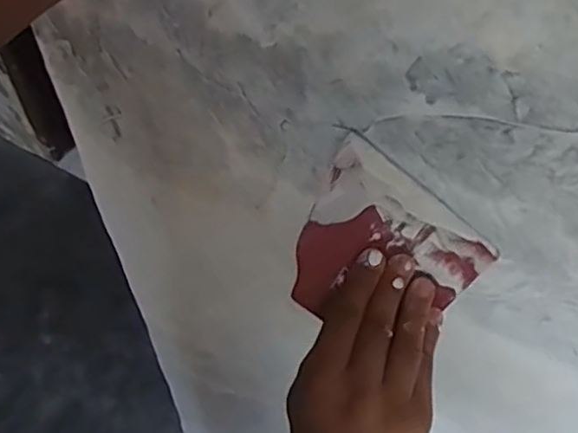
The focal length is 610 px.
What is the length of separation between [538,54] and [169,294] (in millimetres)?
660

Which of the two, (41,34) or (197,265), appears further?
(197,265)

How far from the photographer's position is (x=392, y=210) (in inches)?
15.10

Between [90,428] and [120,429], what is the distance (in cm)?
7.5

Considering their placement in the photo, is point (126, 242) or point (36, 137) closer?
point (126, 242)

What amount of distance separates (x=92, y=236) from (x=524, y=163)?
1.454 meters

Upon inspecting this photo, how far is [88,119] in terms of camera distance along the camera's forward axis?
1.835ft

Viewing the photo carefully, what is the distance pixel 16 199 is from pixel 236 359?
1221 mm

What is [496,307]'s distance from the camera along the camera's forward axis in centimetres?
44.5

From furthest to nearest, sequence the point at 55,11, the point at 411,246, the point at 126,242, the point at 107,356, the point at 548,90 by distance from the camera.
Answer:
the point at 107,356 → the point at 126,242 → the point at 55,11 → the point at 411,246 → the point at 548,90

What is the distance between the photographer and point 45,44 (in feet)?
1.668

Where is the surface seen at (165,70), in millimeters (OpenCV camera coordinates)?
(-89, -106, 443)

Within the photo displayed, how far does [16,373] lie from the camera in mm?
1577

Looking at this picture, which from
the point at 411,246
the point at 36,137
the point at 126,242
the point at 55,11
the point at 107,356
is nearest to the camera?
the point at 411,246

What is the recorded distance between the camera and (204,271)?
78.2 cm

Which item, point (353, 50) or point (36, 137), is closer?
point (353, 50)

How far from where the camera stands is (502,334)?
1.534ft

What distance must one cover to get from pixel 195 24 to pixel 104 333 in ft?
4.612

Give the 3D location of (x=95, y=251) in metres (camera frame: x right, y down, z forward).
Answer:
(-0.513, 0.093, 1.633)

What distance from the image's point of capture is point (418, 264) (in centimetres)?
38.8

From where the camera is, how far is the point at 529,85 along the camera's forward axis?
0.293 metres

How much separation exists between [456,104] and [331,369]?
16.1 cm

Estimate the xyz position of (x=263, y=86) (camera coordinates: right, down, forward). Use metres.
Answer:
(-0.017, -0.085, 0.399)
